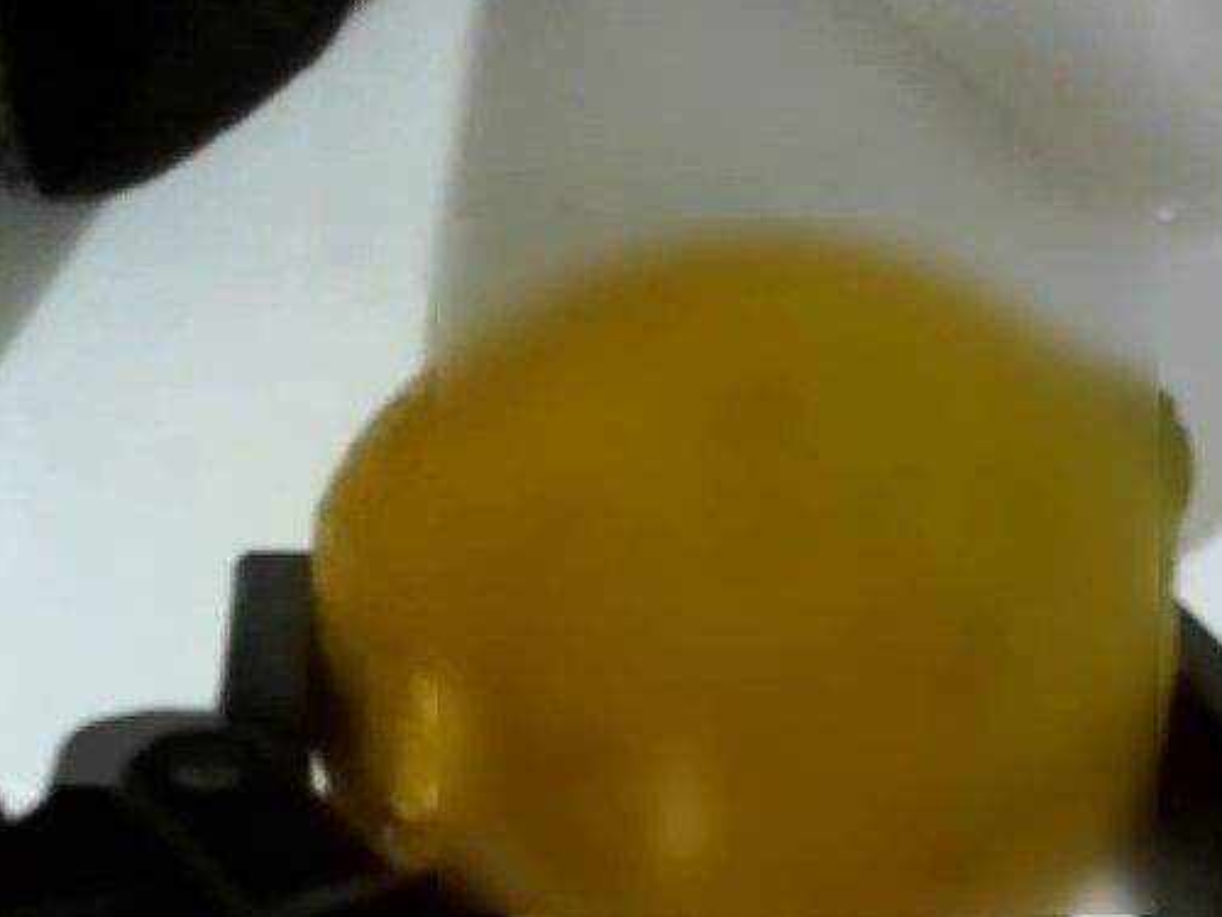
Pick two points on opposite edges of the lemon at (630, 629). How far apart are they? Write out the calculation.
Real span ≈ 6.7 cm
Edges: (316, 604), (1171, 674)
Span in pixels = √((1171 - 316)² + (674 - 604)²) = 858 px
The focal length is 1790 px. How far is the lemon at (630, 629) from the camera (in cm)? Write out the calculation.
Depth = focal length · real span / span in pixels = 1790 · 6.7 / 858 = 14.0 cm
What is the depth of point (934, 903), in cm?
13.2
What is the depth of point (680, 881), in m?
0.131
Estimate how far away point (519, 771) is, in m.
0.133
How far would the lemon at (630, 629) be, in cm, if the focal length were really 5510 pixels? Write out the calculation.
Depth = focal length · real span / span in pixels = 5510 · 6.7 / 858 = 43.0 cm
